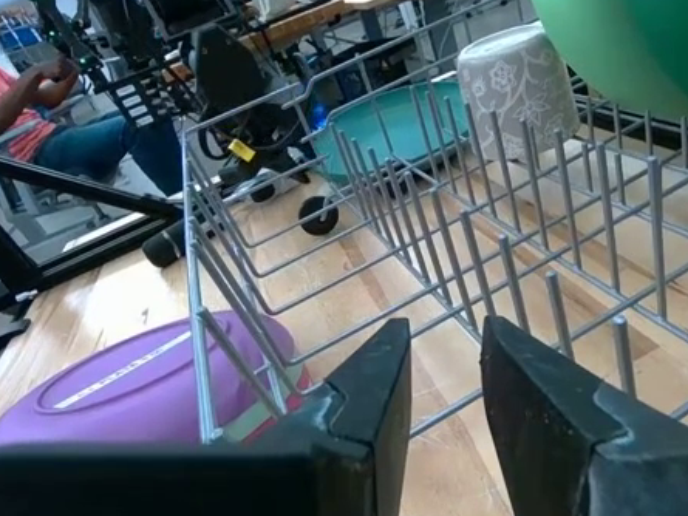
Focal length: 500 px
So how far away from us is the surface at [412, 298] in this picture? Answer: 39cm
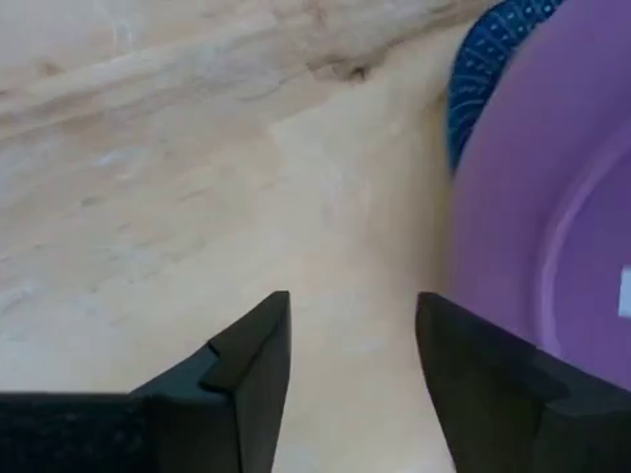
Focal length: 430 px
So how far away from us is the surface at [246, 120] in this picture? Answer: 15cm
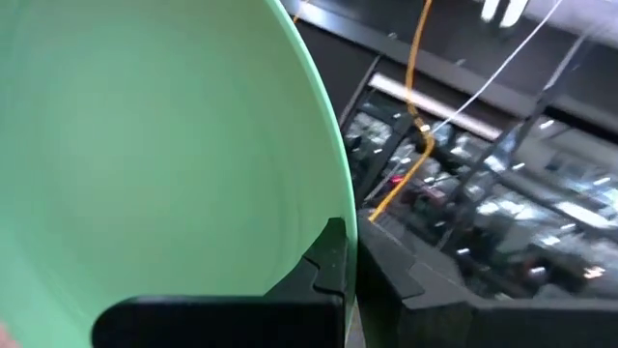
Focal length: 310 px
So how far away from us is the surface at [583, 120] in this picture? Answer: 276cm
